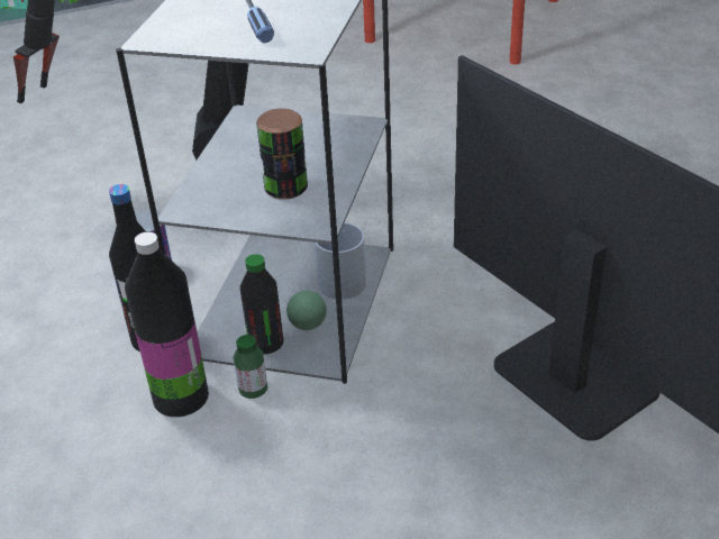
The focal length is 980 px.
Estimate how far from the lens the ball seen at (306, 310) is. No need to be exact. The ball seen at (306, 310) sits about 1.6 m away.
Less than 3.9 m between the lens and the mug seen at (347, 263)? yes
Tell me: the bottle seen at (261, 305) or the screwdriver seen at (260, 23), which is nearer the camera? Going with the screwdriver.
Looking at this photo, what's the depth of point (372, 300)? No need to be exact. Approximately 1.7 m.
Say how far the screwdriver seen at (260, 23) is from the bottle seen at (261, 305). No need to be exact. That's roughly 0.5 m.
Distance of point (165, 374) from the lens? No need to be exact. That's 1.4 m.
